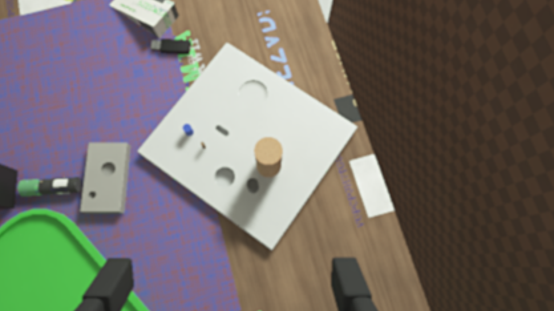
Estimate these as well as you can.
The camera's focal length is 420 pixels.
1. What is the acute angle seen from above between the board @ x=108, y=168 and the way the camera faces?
2 degrees.
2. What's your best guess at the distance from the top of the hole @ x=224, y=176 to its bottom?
12mm.
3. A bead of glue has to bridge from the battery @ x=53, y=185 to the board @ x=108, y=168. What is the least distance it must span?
7mm.
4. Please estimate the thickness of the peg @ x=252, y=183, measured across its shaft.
13mm.
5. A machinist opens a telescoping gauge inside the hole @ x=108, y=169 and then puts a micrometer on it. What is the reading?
17mm.
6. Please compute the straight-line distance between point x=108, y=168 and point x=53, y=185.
61mm.
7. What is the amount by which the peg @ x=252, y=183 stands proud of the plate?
24mm.
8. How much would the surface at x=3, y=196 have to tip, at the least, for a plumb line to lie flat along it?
0 degrees.
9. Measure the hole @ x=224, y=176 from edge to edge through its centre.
24mm.
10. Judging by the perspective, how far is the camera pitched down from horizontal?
75 degrees.
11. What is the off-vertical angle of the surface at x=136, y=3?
72 degrees.
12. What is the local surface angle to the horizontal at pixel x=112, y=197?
0 degrees.
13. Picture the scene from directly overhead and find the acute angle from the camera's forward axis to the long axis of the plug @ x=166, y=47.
88 degrees.
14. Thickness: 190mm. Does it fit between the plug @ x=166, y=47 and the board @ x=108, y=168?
No.
